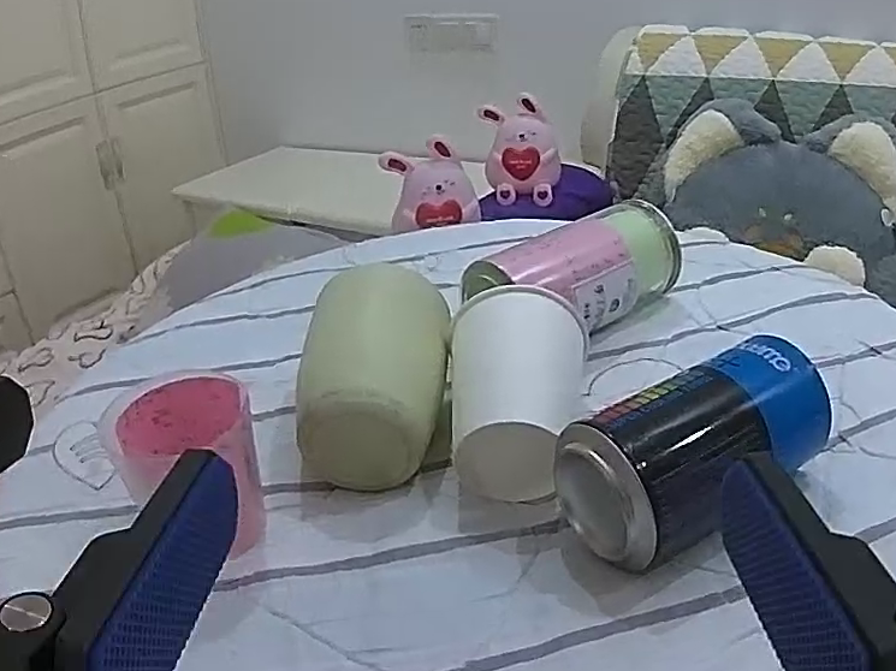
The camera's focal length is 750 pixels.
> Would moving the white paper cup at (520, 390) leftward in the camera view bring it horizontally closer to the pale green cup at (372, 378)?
yes
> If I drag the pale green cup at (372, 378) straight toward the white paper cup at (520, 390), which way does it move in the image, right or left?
right
